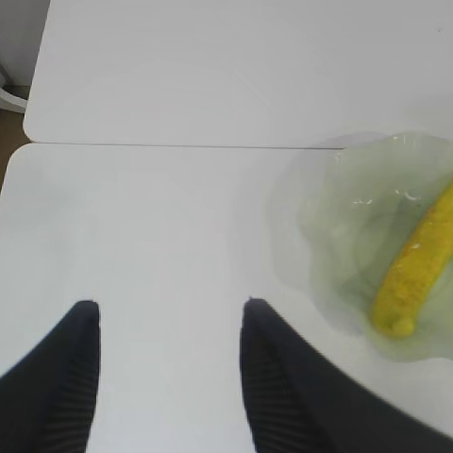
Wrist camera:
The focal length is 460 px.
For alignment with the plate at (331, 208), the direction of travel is right.
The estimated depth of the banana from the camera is 42.7 cm.
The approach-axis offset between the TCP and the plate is 34.5 cm.
